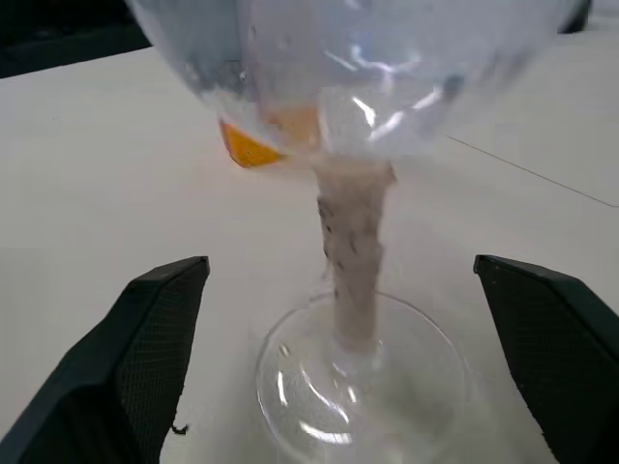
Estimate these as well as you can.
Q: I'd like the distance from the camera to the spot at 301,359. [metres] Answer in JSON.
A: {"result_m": 0.126}
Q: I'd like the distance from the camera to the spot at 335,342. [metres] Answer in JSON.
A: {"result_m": 0.128}
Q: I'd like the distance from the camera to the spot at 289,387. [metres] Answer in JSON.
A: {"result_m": 0.120}
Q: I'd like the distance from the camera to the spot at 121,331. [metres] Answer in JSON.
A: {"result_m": 0.062}
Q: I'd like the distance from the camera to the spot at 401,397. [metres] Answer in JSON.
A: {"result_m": 0.115}
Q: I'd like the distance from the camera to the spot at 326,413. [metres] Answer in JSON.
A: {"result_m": 0.113}
